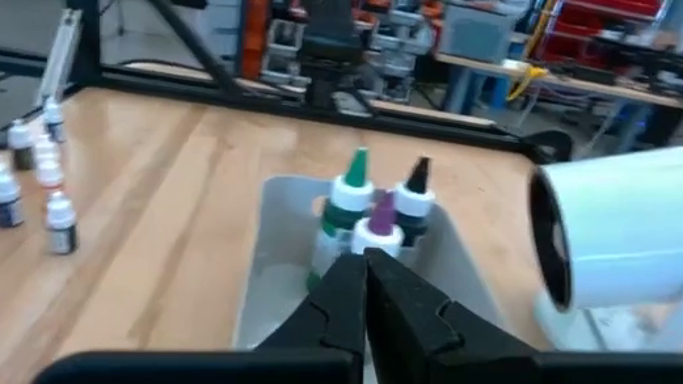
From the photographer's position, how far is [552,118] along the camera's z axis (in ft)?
12.317

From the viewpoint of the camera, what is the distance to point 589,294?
0.916ft

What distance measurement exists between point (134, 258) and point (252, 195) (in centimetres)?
14.7

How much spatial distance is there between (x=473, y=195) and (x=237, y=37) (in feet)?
7.221

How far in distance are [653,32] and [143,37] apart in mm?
4186

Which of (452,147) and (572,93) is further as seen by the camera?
(572,93)

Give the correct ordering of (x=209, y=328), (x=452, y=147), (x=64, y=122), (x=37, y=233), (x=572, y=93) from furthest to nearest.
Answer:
1. (x=572, y=93)
2. (x=452, y=147)
3. (x=64, y=122)
4. (x=37, y=233)
5. (x=209, y=328)

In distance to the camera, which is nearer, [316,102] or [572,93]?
[316,102]

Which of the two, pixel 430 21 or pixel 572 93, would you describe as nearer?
pixel 430 21

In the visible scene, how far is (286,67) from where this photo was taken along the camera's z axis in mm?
2292

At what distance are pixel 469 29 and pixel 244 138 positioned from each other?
187.0cm

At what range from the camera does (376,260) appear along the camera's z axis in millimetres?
97

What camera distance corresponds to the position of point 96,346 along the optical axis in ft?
0.820

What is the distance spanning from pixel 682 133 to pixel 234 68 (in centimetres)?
341.5

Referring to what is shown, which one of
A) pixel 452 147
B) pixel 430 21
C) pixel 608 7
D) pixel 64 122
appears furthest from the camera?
pixel 608 7

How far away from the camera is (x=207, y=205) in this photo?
41.2 centimetres

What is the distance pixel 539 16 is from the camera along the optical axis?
10.284ft

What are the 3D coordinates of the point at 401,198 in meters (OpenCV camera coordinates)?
(0.041, 0.004, 0.296)

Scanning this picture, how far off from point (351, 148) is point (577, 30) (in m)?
3.644

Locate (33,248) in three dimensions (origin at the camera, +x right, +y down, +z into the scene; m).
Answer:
(-0.234, 0.043, 0.309)

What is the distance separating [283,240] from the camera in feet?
1.113

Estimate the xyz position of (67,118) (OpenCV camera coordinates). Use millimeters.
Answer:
(-345, -92, 515)

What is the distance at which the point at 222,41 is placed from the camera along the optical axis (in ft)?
8.065
